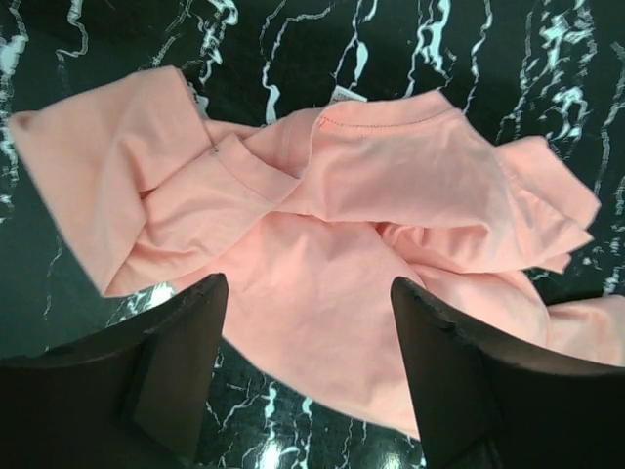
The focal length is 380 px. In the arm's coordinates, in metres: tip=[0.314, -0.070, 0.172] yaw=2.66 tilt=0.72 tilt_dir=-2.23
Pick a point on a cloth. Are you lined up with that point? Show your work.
Cloth: at (317, 205)
Spot straight below the gripper: (282, 234)
Gap right in the picture: about 0.025 m
Gap up in the picture: about 0.022 m
Picture right, in the arm's axes = (cos(yaw), sin(yaw)) = (cos(2.66), sin(2.66)) = (-0.886, 0.463)
Picture up, in the arm's axes = (-sin(yaw), cos(yaw)) = (-0.463, -0.886)
Move = gap right * picture right + gap up * picture up = 0.025 * (-0.886, 0.463) + 0.022 * (-0.463, -0.886) = (-0.032, -0.008) m
New position = tip + move = (0.314, -0.070) + (-0.032, -0.008) = (0.282, -0.078) m
Distance to move = sqrt((-0.032)^2 + (-0.008)^2) = 0.033 m
Lined up (within 0.02 m)? 0.033 >= 0.02, so no
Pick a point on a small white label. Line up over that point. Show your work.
Small white label: at (342, 93)
Spot straight below the gripper: (282, 234)
Gap right in the picture: about 0.045 m
Gap up in the picture: about 0.105 m
Picture right, in the arm's axes = (cos(yaw), sin(yaw)) = (cos(2.66), sin(2.66)) = (-0.886, 0.463)
Picture up, in the arm's axes = (-sin(yaw), cos(yaw)) = (-0.463, -0.886)
Move = gap right * picture right + gap up * picture up = 0.045 * (-0.886, 0.463) + 0.105 * (-0.463, -0.886) = (-0.088, -0.072) m
New position = tip + move = (0.314, -0.070) + (-0.088, -0.072) = (0.226, -0.142) m
Distance to move = sqrt((-0.088)^2 + (-0.072)^2) = 0.114 m
Lined up already (within 0.02 m)? 0.114 >= 0.02, so no
